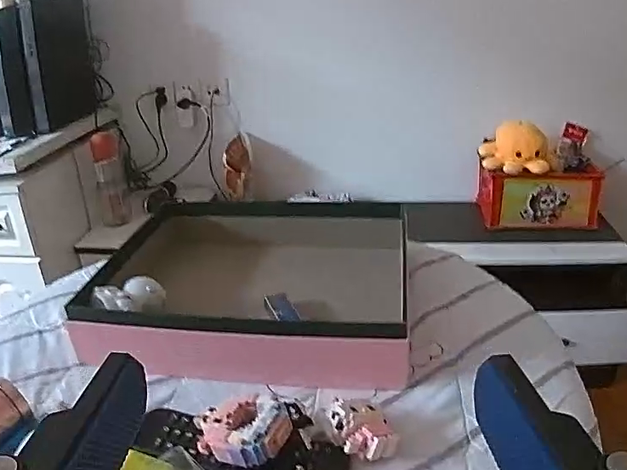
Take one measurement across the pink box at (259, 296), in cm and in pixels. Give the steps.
Real size ≈ 29.8 cm
Edge pixels: (76, 296), (405, 296)
Size in pixels = 405 − 76 = 329 px
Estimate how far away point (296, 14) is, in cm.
135.9
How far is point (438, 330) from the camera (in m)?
0.430
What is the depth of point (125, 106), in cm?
151.5
